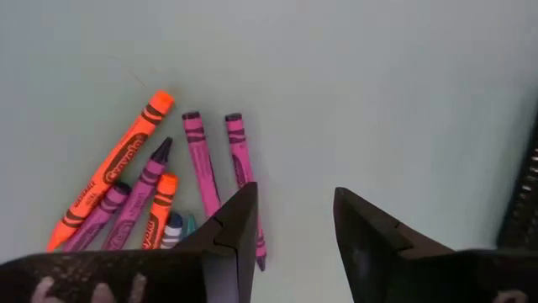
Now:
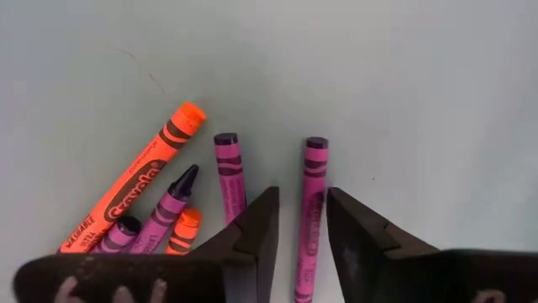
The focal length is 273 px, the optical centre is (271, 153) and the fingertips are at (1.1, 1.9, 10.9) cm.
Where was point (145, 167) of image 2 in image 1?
[132, 139]
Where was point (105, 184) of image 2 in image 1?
[103, 156]
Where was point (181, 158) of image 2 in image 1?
[159, 132]
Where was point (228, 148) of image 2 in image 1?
[193, 121]
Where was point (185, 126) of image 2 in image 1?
[160, 107]
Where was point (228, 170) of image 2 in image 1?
[194, 138]
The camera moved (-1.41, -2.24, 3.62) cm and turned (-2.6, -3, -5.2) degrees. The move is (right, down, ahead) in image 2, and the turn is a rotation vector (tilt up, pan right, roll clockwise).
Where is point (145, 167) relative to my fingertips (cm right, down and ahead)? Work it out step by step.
In image 1: (132, 139)
Lens distortion: small
With the camera's turn undone = (132, 139) rotated by (2.6, 3, 5.2) degrees = (151, 115)
Parallax in y = 115 − 167 = -52 px
Pixels from centre = 115 − 153 = -38 px
Depth = (focal length × move down − pixels from centre × move ahead) ÷ parallax = (273 × (-2.24) − (-38) × 3.62) ÷ (-52) = (-611.52 − (-137.56)) ÷ (-52) = -473.96 ÷ (-52) = 9.1 cm
Right of the camera = (x − centre x) × depth ÷ focal length = (145 − 271) × 9.1 ÷ 273 = -4.2 cm
Down from the camera = (y − centre y) × depth ÷ focal length = (167 − 153) × 9.1 ÷ 273 = 0.5 cm
Offset = (right, down, depth) − fingertips = (-4.2, 0.5, 9.1) − (1.1, 1.9, 10.9) = (-5.3, -1.4, -1.8) cm
Would closing now pinch that exact spot? no
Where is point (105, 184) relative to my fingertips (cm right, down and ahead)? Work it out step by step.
In image 1: (103, 156)
Lens distortion: small
With the camera's turn undone = (103, 156) rotated by (2.6, 3, 5.2) degrees = (123, 130)
Parallax in y = 130 − 184 = -54 px
Pixels from centre = 130 − 153 = -23 px
Depth = (focal length × move down − pixels from centre × move ahead) ÷ parallax = (273 × (-2.24) − (-23) × 3.62) ÷ (-54) = (-611.52 − (-83.26)) ÷ (-54) = -528.26 ÷ (-54) = 9.8 cm
Right of the camera = (x − centre x) × depth ÷ focal length = (105 − 271) × 9.8 ÷ 273 = -6.0 cm
Down from the camera = (y − centre y) × depth ÷ focal length = (184 − 153) × 9.8 ÷ 273 = 1.1 cm
Offset = (right, down, depth) − fingertips = (-6.0, 1.1, 9.8) − (1.1, 1.9, 10.9) = (-7.1, -0.8, -1.1) cm
Would closing now pinch that exact spot? no
